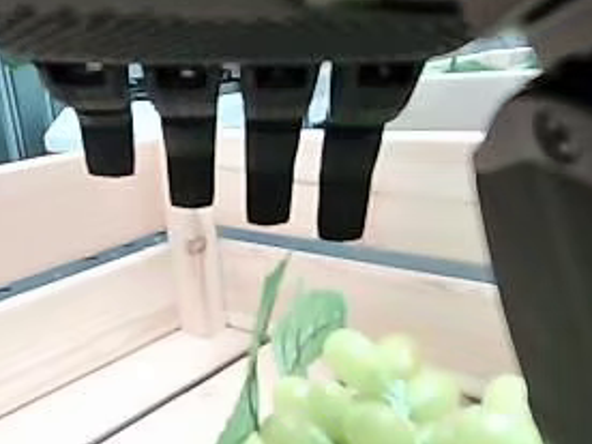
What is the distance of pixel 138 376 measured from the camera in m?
0.327

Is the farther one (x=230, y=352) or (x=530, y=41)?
(x=230, y=352)

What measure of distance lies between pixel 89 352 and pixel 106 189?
0.298ft

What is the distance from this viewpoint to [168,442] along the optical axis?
26.9 centimetres

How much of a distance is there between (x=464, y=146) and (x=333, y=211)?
160 millimetres

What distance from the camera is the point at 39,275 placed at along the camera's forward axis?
12.59 inches

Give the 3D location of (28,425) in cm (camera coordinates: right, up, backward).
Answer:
(-12.4, -9.6, -28.5)

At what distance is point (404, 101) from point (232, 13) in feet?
0.221

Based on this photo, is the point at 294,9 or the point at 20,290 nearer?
the point at 294,9

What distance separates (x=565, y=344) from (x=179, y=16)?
5.5 cm

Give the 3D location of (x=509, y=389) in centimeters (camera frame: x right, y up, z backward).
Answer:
(7.2, -5.7, -22.6)

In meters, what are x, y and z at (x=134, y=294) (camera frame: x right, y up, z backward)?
(-0.092, -0.042, -0.359)

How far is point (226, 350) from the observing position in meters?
0.355

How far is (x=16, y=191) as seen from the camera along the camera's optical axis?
315 mm

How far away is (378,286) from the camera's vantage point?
34.5 centimetres

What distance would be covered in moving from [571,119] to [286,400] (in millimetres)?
184

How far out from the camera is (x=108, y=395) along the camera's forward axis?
0.310 m

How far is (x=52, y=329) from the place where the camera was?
1.054ft

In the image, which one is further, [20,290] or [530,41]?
[20,290]

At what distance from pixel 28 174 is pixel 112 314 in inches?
3.45

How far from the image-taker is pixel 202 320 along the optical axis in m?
0.381
